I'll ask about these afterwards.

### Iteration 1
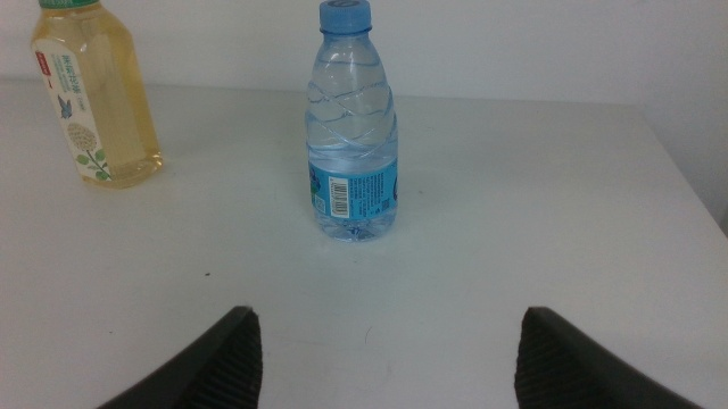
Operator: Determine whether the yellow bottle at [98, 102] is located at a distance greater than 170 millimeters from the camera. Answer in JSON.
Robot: {"result": true}
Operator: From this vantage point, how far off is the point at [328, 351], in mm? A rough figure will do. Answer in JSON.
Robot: {"result_mm": 307}

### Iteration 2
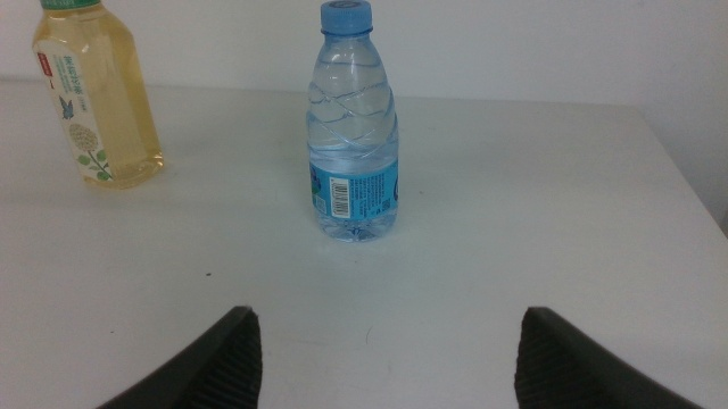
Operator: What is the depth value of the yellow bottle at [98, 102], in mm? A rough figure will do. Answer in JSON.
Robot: {"result_mm": 415}
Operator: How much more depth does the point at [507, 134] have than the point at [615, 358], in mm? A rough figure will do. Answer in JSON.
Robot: {"result_mm": 459}
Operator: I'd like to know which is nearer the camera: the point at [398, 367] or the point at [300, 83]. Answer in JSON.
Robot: {"result": "point at [398, 367]"}
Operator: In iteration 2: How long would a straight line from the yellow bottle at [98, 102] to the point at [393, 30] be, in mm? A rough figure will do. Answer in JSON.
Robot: {"result_mm": 328}
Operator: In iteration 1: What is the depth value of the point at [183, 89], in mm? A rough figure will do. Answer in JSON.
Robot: {"result_mm": 664}
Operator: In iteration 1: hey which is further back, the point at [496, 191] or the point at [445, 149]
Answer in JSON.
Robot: {"result": "point at [445, 149]"}
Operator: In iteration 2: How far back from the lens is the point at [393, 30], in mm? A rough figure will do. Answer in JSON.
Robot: {"result_mm": 596}
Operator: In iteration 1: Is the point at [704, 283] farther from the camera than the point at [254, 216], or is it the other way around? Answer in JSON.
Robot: {"result": "point at [254, 216]"}
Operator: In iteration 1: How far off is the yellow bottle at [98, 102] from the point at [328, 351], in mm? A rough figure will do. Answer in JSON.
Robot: {"result_mm": 277}
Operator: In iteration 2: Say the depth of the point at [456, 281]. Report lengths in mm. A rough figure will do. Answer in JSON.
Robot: {"result_mm": 359}
